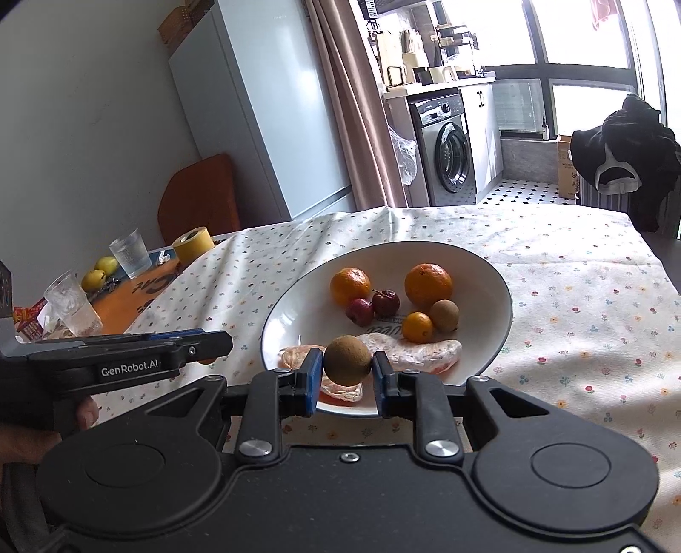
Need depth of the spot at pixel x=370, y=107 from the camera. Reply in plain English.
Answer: In this image, the depth of the spot at pixel x=370, y=107 is roughly 46.2 inches.
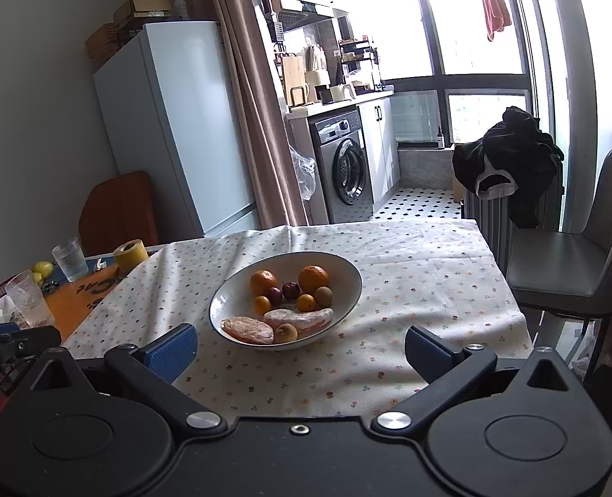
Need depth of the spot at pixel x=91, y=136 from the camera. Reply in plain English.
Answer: In this image, the depth of the spot at pixel x=91, y=136 is roughly 48.9 inches.
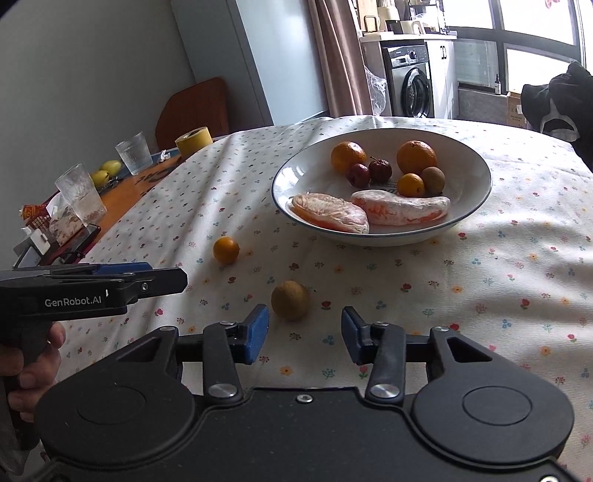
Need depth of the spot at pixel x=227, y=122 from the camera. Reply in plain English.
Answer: In this image, the depth of the spot at pixel x=227, y=122 is roughly 41.1 inches.
